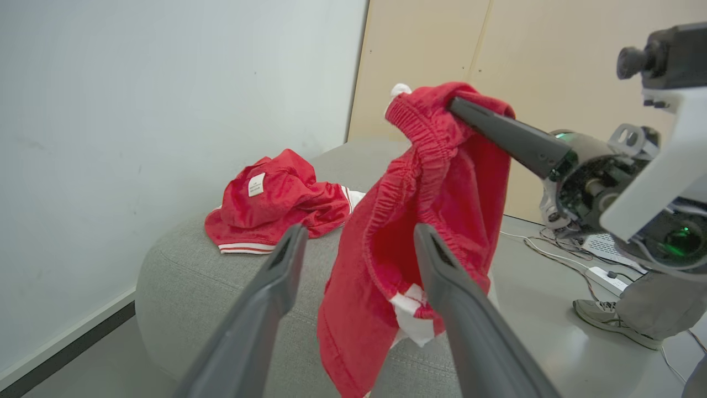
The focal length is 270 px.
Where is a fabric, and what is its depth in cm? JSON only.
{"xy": [276, 198], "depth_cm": 36.6}
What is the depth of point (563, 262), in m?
1.20
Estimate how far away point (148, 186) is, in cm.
58.1
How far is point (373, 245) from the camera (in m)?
0.18
